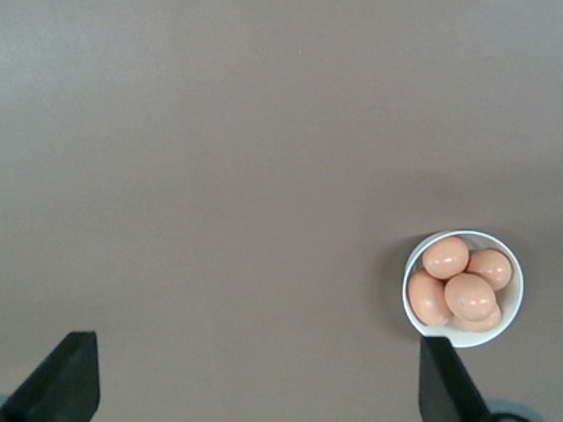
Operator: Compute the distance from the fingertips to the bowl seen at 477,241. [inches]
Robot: Approx. 17.1 inches
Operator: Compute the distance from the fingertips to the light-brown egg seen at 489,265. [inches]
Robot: Approx. 16.6 inches
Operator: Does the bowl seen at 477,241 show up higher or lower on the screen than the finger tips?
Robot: Higher
